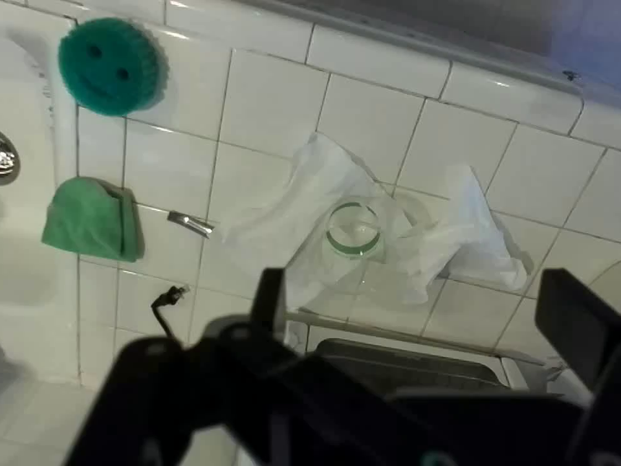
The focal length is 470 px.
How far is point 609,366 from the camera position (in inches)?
3.70

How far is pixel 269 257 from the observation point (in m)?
0.615

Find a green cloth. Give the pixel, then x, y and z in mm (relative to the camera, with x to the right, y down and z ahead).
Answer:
(92,221), at (-279, -15, 618)

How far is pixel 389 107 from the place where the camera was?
54.3 centimetres

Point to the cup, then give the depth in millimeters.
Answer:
(353, 229), 616 millimeters

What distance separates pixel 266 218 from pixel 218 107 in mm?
149

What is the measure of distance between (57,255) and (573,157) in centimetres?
69.1

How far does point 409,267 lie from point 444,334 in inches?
6.12

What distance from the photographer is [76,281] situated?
2.296ft

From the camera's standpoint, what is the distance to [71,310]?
726 mm

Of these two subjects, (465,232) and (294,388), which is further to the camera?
(465,232)

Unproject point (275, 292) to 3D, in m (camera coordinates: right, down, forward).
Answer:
(-0.010, 0.017, 0.138)

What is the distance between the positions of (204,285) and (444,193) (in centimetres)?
35.6

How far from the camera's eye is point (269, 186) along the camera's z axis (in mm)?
603

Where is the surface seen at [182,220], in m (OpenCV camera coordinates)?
(-0.168, -0.017, 0.631)

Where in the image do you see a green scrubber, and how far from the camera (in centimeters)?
(107,66), 50.9 centimeters

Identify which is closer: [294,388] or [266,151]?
[294,388]

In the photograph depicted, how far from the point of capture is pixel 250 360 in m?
0.105

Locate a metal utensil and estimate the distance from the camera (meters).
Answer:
(189, 224), 0.632 meters

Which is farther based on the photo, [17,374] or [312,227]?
[17,374]

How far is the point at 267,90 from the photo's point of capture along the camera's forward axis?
54.6cm
